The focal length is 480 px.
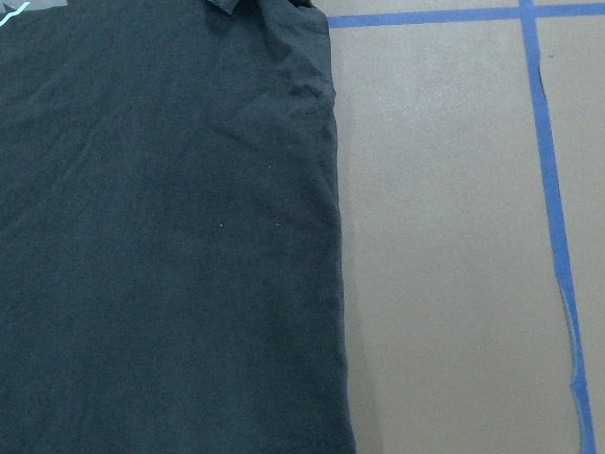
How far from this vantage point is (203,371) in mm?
289

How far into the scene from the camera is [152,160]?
1.100ft

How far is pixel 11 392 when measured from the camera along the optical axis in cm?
29.5

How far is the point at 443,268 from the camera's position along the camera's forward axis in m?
0.297

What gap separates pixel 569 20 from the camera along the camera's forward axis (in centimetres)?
34.0

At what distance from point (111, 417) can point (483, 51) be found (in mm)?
342

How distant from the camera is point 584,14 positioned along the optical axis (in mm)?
341

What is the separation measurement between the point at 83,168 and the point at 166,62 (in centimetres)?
9.7

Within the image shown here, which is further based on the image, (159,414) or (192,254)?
(192,254)

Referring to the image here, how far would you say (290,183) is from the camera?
0.321m

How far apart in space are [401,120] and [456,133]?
0.125ft

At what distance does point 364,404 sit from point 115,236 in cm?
19.1

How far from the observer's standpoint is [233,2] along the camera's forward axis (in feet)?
1.180

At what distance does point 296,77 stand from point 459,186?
5.38 inches

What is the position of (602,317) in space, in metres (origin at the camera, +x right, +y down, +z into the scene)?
(0.176, 0.053, 0.278)

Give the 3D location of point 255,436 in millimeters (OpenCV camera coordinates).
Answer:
(-27, 120, 274)

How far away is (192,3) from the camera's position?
373 millimetres

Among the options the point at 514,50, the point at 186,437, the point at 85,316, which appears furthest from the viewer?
the point at 514,50

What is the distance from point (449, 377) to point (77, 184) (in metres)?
0.272

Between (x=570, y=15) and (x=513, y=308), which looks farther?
(x=570, y=15)

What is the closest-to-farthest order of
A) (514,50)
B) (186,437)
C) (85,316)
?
1. (186,437)
2. (85,316)
3. (514,50)

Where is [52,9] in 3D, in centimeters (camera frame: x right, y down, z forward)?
(-19.4, -16.9, 37.8)

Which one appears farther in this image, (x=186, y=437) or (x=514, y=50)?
(x=514, y=50)
